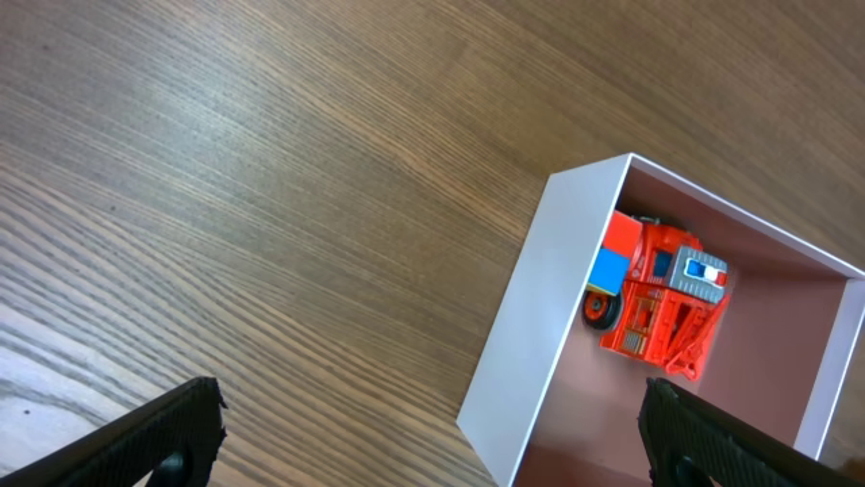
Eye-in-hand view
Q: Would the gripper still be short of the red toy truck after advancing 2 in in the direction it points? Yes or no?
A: yes
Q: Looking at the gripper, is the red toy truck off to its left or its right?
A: right
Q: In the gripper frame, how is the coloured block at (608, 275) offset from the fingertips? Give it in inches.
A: right: 4.4 in / down: 2.7 in / forward: 6.8 in
